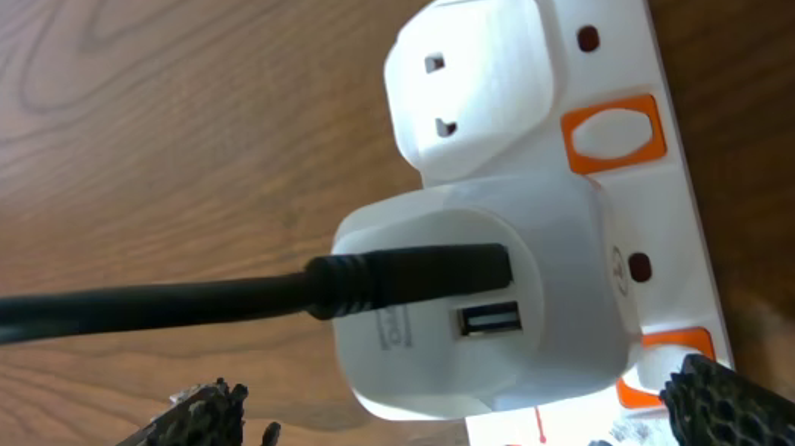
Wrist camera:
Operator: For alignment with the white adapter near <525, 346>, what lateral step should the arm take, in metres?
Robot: Best guess: 0.016 metres right.
